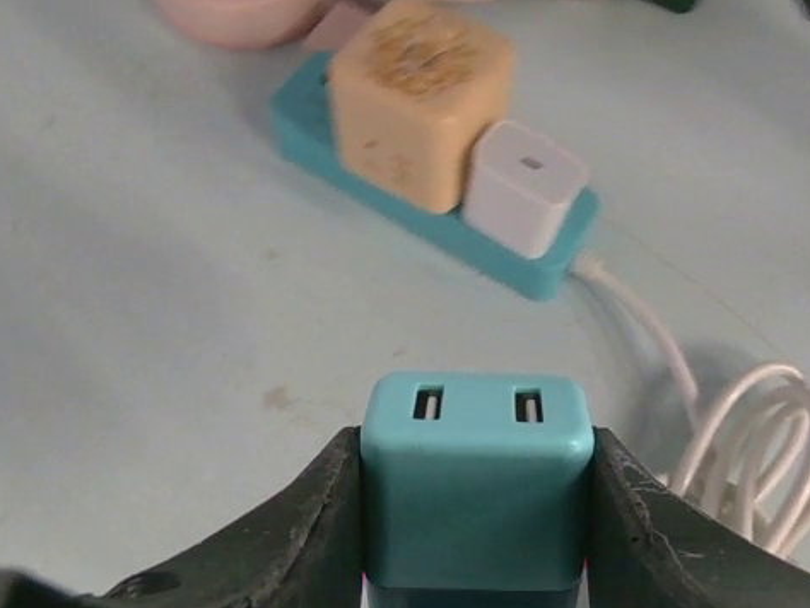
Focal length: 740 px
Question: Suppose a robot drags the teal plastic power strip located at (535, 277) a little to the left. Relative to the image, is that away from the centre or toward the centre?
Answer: Toward the centre.

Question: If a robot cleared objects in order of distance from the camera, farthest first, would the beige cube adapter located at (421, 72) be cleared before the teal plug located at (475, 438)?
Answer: Yes.

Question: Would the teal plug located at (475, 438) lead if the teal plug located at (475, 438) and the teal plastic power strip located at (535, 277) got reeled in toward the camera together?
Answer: Yes.

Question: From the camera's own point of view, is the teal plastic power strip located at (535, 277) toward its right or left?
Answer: Right.

